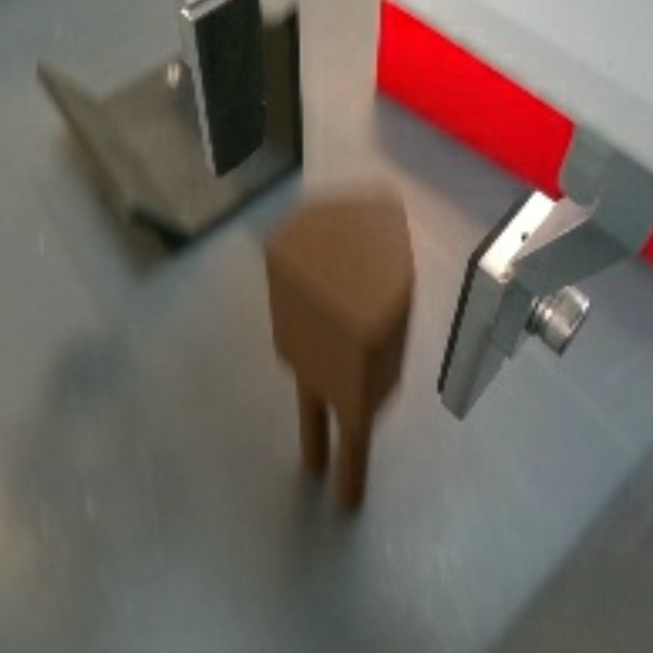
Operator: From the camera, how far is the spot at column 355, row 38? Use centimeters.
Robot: 38.2 cm or so.
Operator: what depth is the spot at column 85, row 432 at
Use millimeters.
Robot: Roughly 233 mm from the viewpoint.
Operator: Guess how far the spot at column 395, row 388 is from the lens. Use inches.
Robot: Around 6.5 in.
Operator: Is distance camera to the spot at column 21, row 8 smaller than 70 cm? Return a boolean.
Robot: True
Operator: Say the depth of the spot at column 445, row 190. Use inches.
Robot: It's about 12.1 in away.
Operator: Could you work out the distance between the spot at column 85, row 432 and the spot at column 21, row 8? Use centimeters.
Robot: 31.1 cm or so.
